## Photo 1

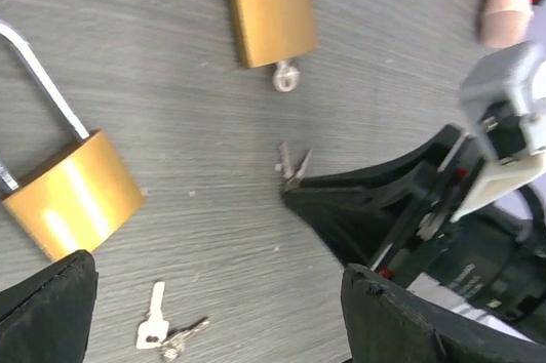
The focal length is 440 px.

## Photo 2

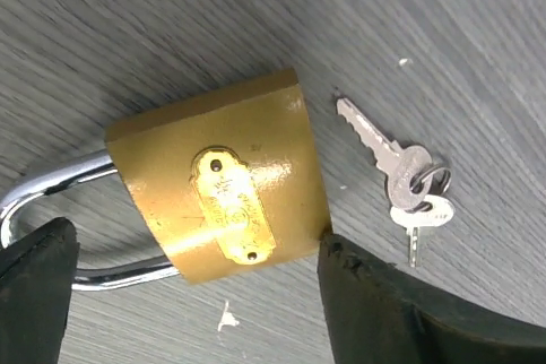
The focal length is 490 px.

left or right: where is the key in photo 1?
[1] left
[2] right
1
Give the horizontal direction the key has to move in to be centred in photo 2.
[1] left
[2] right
1
